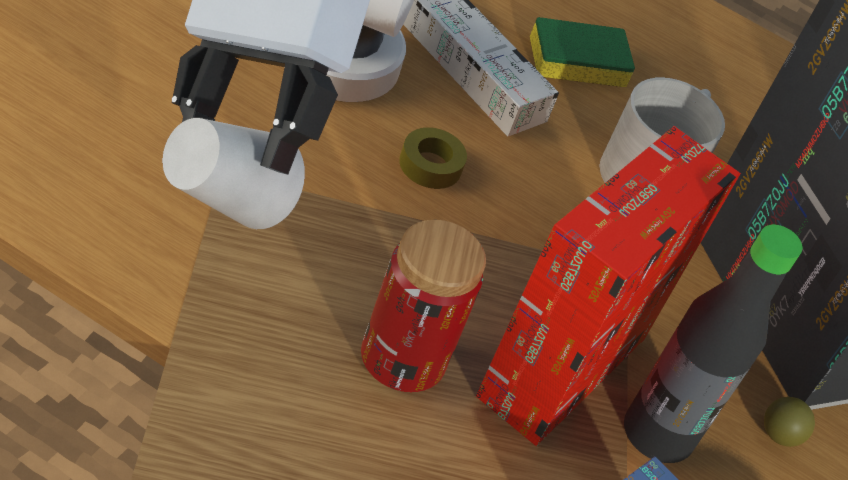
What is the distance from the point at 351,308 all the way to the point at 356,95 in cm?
23.9

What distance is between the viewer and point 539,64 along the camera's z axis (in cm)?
137.6

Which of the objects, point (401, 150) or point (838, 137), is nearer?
point (838, 137)

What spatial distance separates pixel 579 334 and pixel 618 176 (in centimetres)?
11.5

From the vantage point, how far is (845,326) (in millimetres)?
1106

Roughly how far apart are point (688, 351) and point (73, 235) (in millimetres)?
483

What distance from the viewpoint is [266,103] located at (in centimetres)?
126.5

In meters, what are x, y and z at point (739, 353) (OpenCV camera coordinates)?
(0.223, 0.080, 1.003)

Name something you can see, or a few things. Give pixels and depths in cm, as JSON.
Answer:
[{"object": "sponge", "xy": [581, 52], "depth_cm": 137.9}]

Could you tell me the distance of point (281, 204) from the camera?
101.5cm

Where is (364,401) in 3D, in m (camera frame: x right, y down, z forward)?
(-0.045, 0.122, 1.074)

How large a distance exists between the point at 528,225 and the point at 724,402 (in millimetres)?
265

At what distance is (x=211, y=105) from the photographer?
3.397 feet

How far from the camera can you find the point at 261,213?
39.86 inches

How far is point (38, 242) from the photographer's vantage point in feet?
3.613

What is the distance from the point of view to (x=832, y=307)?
111.8 cm

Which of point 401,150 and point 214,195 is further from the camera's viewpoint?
point 401,150

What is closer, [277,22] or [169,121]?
[277,22]
